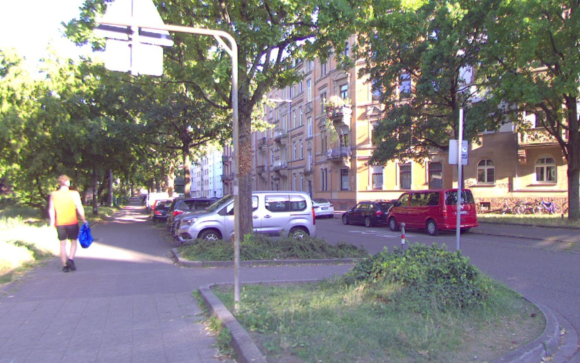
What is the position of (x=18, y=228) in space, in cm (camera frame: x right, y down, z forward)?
(-920, 153, 1502)

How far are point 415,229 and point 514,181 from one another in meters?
14.8

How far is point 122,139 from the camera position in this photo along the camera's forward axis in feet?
80.2

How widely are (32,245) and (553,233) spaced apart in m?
17.3

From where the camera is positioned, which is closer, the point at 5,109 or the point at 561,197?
the point at 5,109

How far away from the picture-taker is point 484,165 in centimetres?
3253

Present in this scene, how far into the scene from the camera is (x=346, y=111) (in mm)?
39017

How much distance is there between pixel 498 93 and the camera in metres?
18.4

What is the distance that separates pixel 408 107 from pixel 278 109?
34.6m

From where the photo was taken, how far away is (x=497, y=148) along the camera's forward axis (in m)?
31.8

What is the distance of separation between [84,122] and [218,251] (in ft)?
54.3

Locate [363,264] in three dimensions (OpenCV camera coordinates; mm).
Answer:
(1175, 1265, 6939)

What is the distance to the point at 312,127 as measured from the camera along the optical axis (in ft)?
152

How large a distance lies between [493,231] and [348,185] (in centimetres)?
2248

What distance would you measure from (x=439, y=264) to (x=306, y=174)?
138 ft

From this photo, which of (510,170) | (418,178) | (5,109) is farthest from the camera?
(418,178)

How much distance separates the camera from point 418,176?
35596mm

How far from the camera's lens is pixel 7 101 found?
2308 cm

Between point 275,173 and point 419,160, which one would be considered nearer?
point 419,160

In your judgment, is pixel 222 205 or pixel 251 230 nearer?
pixel 251 230

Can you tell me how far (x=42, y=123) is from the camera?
27.0 m

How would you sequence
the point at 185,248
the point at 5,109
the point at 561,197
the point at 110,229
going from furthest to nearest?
the point at 561,197, the point at 5,109, the point at 110,229, the point at 185,248

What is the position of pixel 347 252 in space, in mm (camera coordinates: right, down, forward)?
(1495, 1762, 11350)
